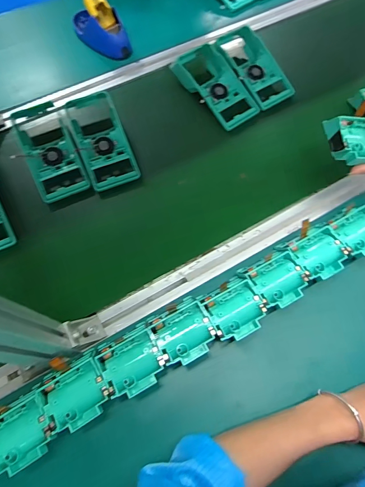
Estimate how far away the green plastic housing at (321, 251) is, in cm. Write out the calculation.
Edge pixels: (310, 229), (340, 271)
Real size ~ 7.7 cm
Apparent size = sqrt((340 - 310)**2 + (271 - 229)**2) = 52 px
Focal length ~ 330 px
Distance from the camera = focal length * real size / apparent size = 330 * 7.7 / 52 = 48.9 cm
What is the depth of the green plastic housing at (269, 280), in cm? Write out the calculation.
Edge pixels: (260, 261), (294, 301)
Real size ~ 7.6 cm
Apparent size = sqrt((294 - 260)**2 + (301 - 261)**2) = 52 px
Distance from the camera = focal length * real size / apparent size = 330 * 7.6 / 52 = 48.2 cm
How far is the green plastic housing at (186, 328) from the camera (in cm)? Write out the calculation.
Edge pixels: (158, 348), (210, 321)
Real size ~ 7.8 cm
Apparent size = sqrt((210 - 158)**2 + (348 - 321)**2) = 59 px
Distance from the camera = focal length * real size / apparent size = 330 * 7.8 / 59 = 43.6 cm
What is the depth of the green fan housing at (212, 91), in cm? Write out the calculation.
Edge pixels: (188, 52), (242, 123)
Real size ~ 17.5 cm
Apparent size = sqrt((242 - 188)**2 + (123 - 52)**2) = 89 px
Distance from the camera = focal length * real size / apparent size = 330 * 17.5 / 89 = 64.9 cm
